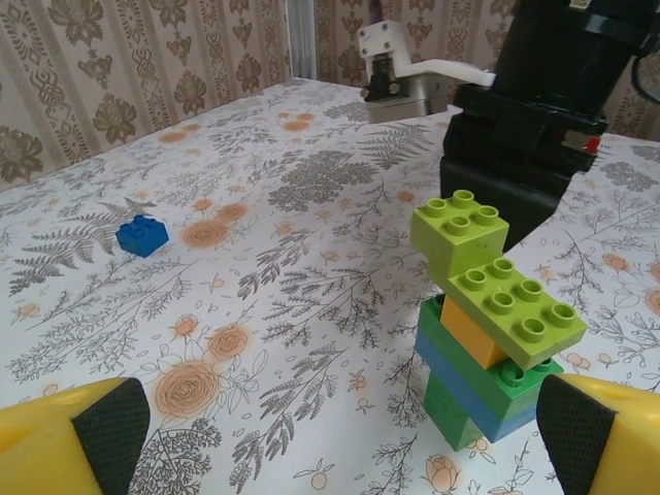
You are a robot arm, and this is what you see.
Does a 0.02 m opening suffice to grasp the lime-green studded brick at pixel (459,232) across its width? no
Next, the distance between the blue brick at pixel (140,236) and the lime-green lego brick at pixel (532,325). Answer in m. approx. 0.325 m
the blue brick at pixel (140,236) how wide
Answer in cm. approx. 4.3 cm
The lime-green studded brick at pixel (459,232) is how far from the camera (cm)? approx. 16.9 cm
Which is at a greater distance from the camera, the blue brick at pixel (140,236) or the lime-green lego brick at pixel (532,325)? the blue brick
